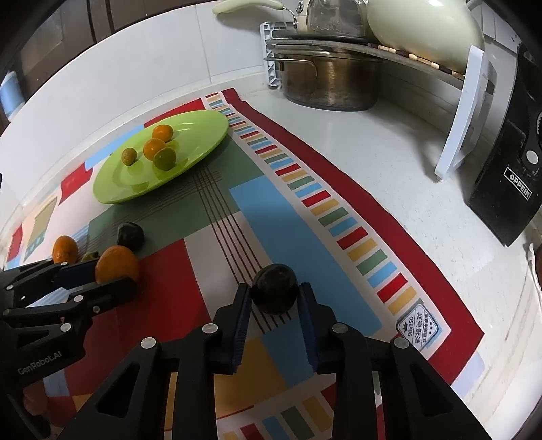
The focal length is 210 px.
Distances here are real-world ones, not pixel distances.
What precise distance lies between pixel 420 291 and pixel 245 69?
1.595 ft

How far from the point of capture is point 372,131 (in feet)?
0.82

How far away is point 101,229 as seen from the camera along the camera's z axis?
18.2 cm

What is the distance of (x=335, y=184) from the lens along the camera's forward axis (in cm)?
18.7

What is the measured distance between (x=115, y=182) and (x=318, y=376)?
12.17 inches

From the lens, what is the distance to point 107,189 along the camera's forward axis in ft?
0.67

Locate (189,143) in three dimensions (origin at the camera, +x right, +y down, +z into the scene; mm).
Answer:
(-117, -124, 252)

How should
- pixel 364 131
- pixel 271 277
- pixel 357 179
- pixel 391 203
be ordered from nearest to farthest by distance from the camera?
1. pixel 271 277
2. pixel 391 203
3. pixel 357 179
4. pixel 364 131

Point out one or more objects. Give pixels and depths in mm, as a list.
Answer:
- dark fruit (274, 288): 108 mm

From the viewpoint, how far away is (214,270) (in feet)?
0.47

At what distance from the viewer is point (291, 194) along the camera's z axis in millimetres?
182

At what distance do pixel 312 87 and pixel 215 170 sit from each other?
215 millimetres

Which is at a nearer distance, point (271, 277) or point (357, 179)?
point (271, 277)

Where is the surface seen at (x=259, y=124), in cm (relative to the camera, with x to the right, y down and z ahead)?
(-2.2, -15.8, 27.4)

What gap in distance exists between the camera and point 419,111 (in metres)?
0.29

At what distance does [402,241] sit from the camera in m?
0.14

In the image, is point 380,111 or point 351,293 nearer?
point 351,293

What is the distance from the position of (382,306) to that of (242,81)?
459 millimetres
